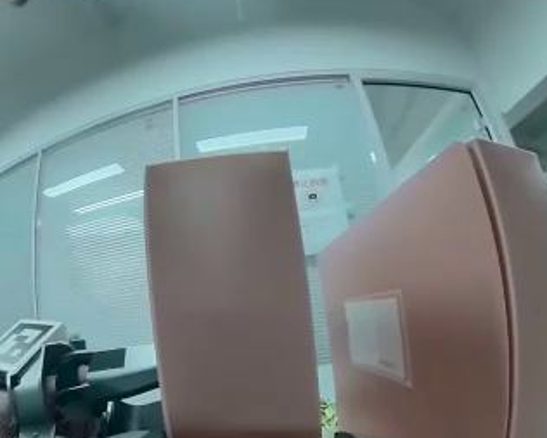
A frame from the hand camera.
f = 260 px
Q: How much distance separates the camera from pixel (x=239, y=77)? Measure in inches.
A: Somewhere near 66.1 inches.
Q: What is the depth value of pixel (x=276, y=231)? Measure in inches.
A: About 3.5 inches.
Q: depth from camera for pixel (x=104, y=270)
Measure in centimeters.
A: It's 129.8 centimeters away.
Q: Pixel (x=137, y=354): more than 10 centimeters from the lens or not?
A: Yes.
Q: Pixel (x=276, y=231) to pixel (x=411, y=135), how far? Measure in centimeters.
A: I get 205.8 centimeters.
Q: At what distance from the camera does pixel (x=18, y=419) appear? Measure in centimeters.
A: It's about 9.1 centimeters away.
